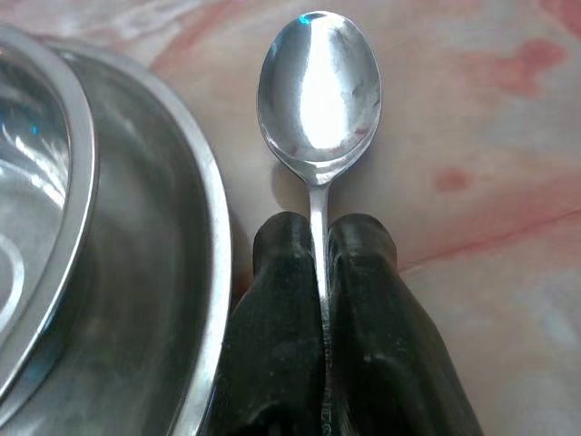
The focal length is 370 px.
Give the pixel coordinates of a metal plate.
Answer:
[187, 273]

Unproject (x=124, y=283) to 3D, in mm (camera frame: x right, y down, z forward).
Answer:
(-51, 21, 113)

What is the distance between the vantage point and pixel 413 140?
139 mm

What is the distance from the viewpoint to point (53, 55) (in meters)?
0.095

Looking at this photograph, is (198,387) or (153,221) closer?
(198,387)

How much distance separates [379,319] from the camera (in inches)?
2.40

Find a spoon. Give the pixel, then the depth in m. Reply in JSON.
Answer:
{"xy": [320, 86], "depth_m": 0.118}

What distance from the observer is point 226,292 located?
8.3 centimetres

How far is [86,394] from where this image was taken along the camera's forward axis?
0.321 feet

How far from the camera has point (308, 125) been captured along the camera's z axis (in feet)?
0.383

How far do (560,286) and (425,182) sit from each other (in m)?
0.051

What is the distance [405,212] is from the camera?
12.4 cm

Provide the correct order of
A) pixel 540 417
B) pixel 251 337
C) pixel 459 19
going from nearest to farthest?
pixel 251 337
pixel 540 417
pixel 459 19

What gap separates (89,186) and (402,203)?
0.094 m

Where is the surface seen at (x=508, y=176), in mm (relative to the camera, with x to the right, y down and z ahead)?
(78, -14, 129)

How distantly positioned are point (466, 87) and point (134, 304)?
15.0 cm

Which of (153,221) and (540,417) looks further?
(153,221)

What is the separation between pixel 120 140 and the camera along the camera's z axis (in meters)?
0.129

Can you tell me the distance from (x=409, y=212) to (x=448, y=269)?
0.073ft
